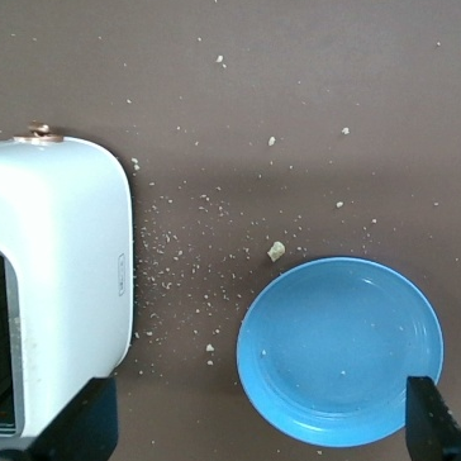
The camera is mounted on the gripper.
Can you see if the blue plate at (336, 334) is left of the fingertips?
(A) Yes
(B) No
(B)
Relative move from jaws to the toaster?
(A) 0.16 m left; 0.04 m down; 0.14 m forward
(B) 0.16 m right; 0.04 m down; 0.14 m forward
(C) 0.16 m right; 0.04 m up; 0.14 m forward
(D) 0.16 m left; 0.04 m up; 0.14 m forward
(D)
Advance the TCP 0.72 m along its approach direction: would it remain short of the blue plate?
(A) No
(B) Yes
(A)
